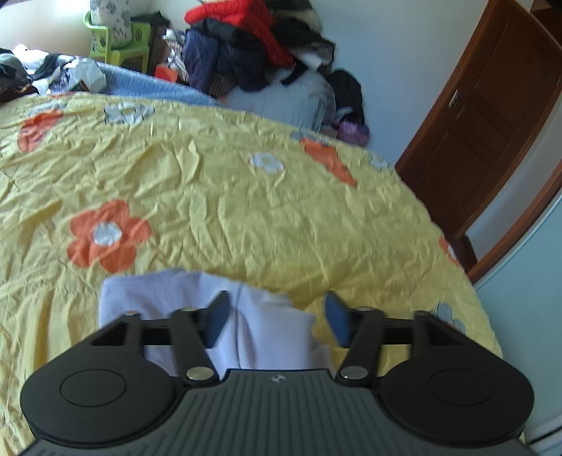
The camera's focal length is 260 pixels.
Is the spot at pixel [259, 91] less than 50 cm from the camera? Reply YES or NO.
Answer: NO
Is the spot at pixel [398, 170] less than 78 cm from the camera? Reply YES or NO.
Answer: NO
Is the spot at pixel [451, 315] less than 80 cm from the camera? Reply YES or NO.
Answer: YES
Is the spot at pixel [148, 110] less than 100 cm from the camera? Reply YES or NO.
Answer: YES
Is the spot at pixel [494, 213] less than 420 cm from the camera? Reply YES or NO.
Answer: YES
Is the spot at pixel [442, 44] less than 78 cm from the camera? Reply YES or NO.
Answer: NO
